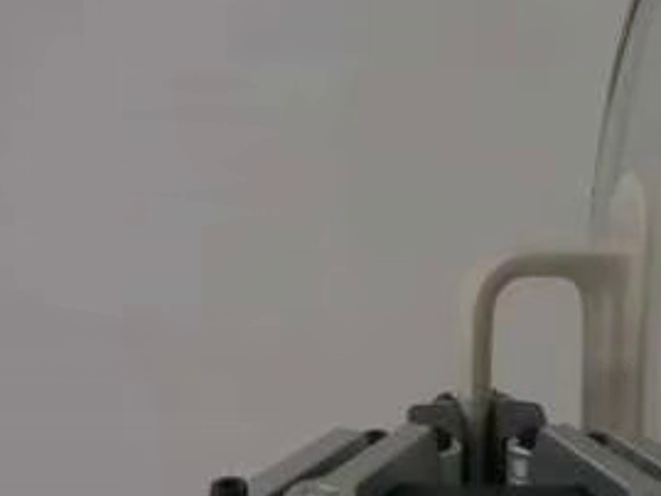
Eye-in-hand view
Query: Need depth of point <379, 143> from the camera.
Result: 59.7 cm
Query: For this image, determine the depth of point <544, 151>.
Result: 57.1 cm
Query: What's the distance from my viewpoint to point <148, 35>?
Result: 61.5 cm
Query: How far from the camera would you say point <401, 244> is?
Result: 59.8 cm
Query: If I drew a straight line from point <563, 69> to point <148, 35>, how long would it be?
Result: 30.7 cm
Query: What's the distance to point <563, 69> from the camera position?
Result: 56.4 cm
